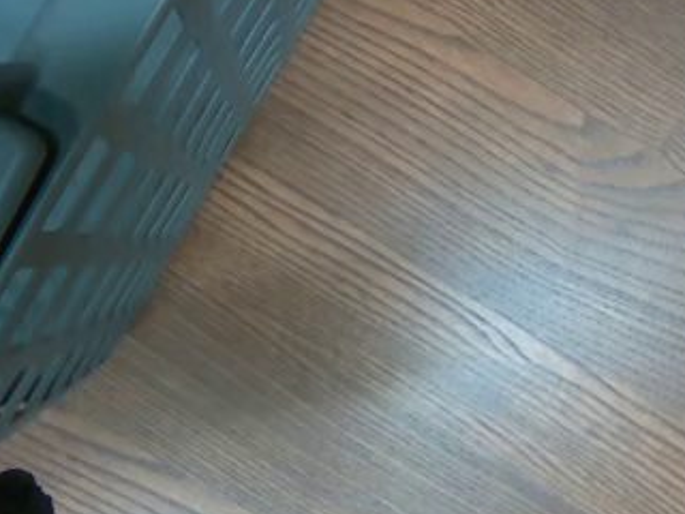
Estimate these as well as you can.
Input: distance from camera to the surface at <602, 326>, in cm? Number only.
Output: 37.8
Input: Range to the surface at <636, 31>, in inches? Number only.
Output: 15.1
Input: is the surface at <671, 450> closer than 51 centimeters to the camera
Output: Yes
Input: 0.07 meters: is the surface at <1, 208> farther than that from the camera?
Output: Yes
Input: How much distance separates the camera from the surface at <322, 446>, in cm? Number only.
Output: 38.2
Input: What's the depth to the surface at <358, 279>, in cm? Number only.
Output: 38.4
